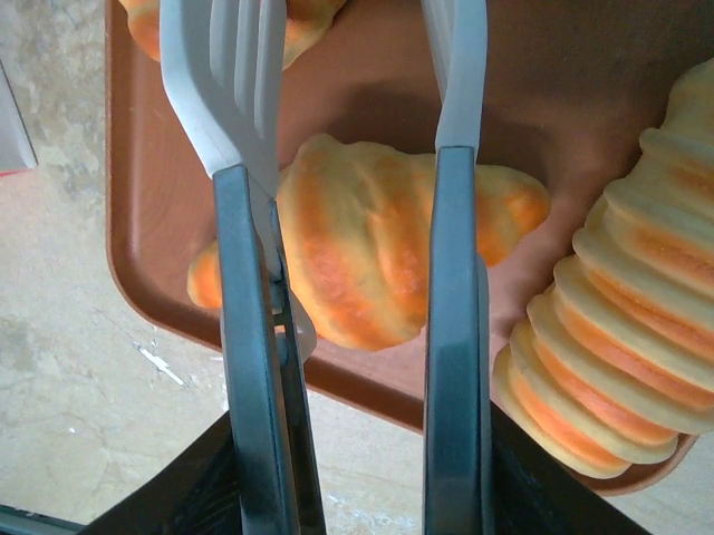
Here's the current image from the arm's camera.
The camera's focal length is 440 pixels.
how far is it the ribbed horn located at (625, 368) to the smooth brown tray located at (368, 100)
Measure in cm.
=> 13
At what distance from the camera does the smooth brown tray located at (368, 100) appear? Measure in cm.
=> 17
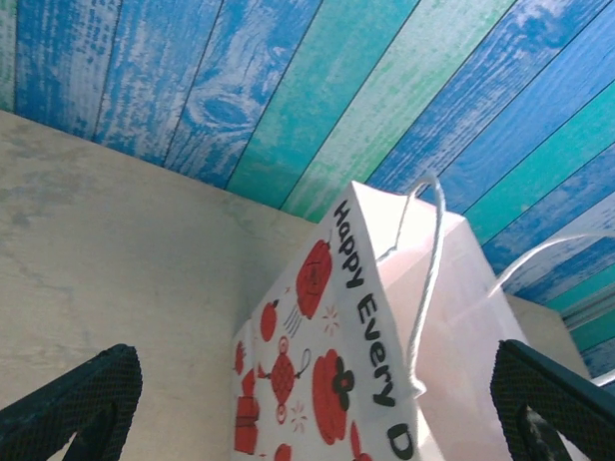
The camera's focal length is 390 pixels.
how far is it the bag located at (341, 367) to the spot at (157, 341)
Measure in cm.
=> 24
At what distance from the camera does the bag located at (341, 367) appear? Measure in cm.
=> 24
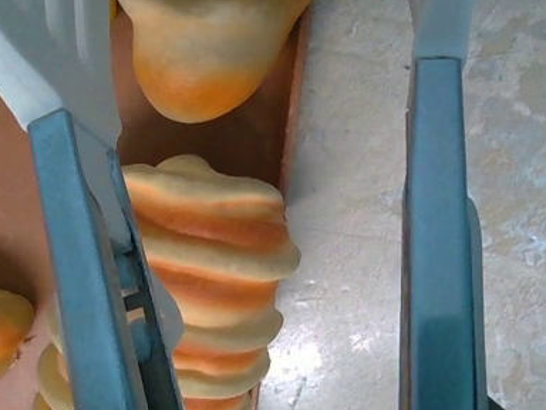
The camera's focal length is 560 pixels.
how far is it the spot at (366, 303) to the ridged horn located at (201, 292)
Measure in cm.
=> 7
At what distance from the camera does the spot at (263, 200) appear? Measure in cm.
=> 15
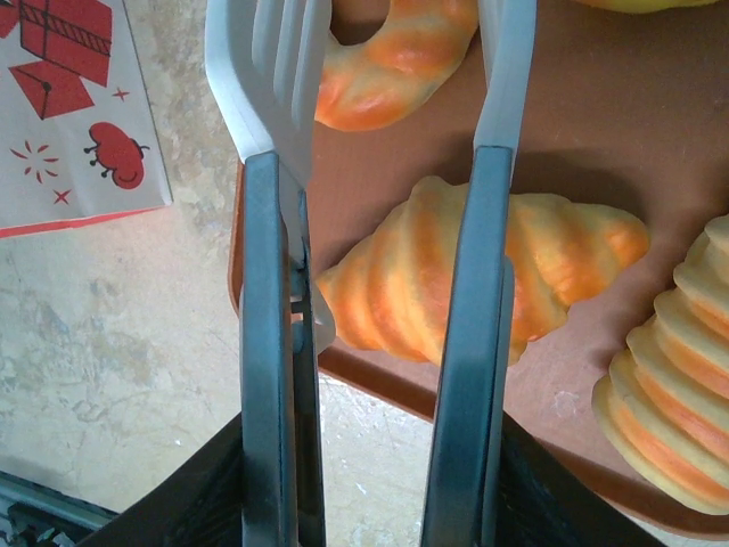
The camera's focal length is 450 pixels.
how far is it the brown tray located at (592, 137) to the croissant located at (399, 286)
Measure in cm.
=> 9
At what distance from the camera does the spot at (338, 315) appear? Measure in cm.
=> 20
